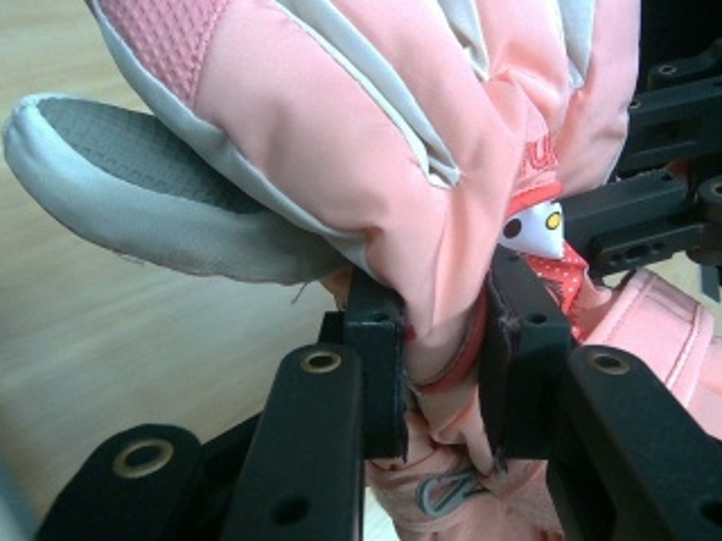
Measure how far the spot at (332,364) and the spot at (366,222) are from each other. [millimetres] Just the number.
23
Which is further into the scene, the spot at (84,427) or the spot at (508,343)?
spot at (84,427)
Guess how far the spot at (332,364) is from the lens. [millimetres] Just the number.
74
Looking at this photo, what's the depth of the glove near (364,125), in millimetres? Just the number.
76
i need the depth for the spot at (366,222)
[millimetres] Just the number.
80
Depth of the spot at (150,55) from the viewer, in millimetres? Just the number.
71
